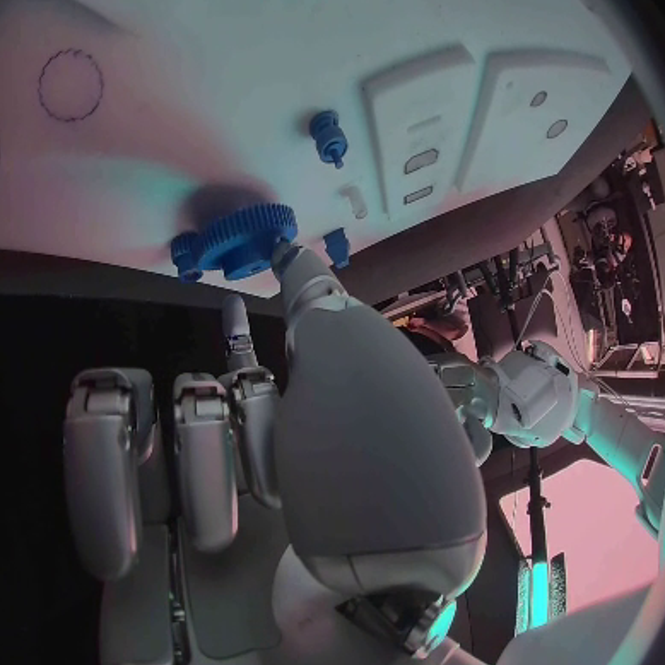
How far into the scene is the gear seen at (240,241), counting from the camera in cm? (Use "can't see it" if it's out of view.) 11.2 cm.
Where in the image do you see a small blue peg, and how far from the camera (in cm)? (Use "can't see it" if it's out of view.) (329,134), 8.8 cm
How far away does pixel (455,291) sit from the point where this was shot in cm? 123.9 cm.
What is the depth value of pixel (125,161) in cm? 5.9 cm.
